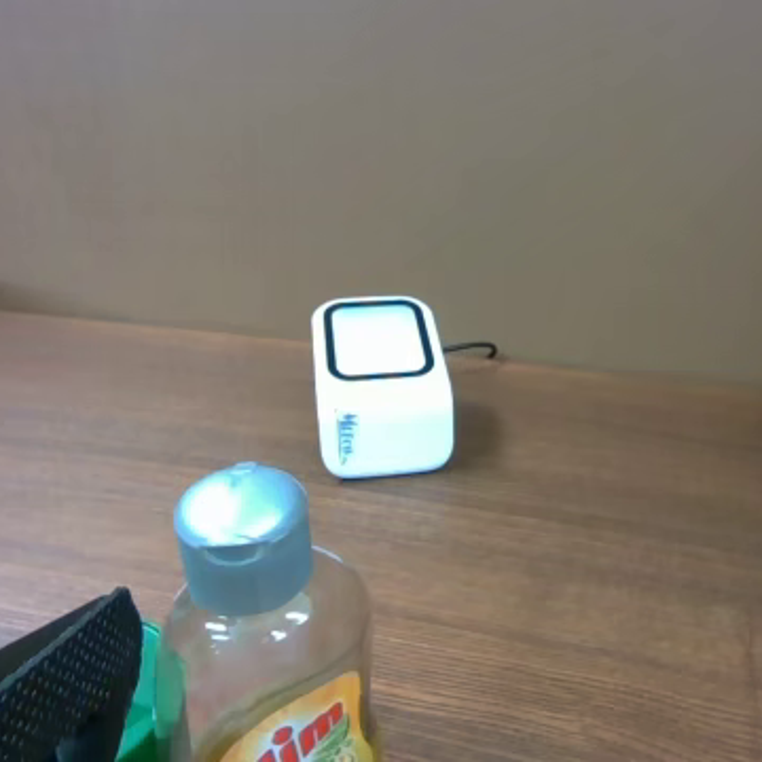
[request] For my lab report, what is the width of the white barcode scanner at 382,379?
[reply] Approx. 8.8 centimeters
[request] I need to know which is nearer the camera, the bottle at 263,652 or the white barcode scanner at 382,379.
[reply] The bottle
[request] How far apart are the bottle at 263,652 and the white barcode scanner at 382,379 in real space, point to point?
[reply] Approx. 30.3 centimeters
